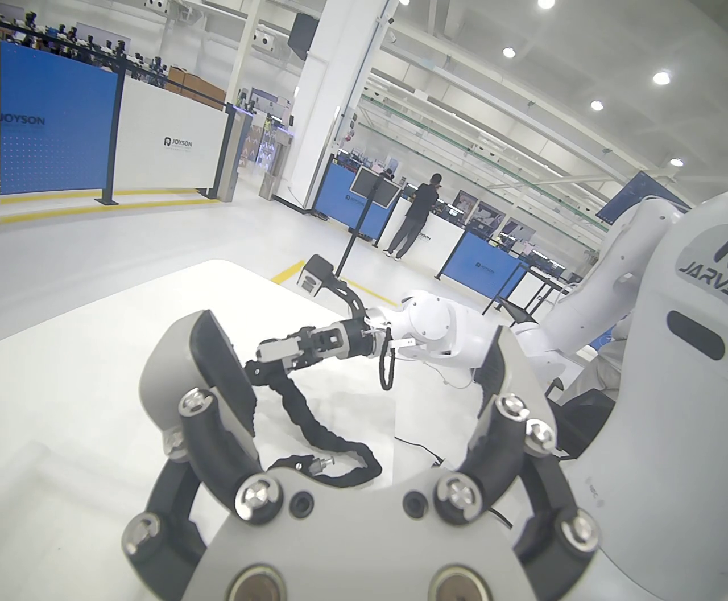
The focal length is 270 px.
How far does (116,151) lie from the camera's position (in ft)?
6.980

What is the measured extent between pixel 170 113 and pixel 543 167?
622.3 centimetres

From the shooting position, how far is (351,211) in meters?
4.442

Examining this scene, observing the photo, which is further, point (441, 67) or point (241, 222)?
point (441, 67)

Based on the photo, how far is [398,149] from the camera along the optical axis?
5.609 m

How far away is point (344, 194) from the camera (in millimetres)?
4359

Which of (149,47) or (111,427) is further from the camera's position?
(149,47)

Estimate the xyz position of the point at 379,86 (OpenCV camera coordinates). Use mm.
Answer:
(376, -4448, 5128)

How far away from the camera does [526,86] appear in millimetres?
4049

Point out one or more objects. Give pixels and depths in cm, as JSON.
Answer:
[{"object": "short metal stub", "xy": [320, 464], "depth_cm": 39.0}]

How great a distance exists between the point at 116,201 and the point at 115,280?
4.486ft

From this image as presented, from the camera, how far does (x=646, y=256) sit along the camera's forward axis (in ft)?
1.182

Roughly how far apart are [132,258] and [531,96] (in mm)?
5660

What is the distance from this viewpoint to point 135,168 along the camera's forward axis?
2346 millimetres

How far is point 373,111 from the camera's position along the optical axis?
5.406 m

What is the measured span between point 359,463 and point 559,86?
6.172 meters

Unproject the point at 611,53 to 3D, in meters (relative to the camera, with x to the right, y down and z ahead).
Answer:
(3.369, -3.488, 3.131)
